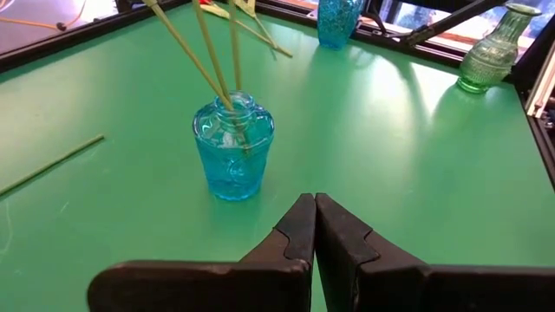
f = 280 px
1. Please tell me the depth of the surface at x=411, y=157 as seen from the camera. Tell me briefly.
Roughly 36.0 cm from the viewpoint.
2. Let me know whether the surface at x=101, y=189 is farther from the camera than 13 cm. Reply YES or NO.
YES.
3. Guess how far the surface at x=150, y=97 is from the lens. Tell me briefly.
About 38.7 cm from the camera.
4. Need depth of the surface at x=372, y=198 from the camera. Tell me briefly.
Roughly 30.4 cm from the viewpoint.
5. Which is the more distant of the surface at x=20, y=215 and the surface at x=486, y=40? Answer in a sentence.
The surface at x=486, y=40 is farther.
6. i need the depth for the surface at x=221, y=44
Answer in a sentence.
I'd say 52.4 cm.
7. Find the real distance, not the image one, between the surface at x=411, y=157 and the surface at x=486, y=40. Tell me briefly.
Straight line: 28.8 cm.
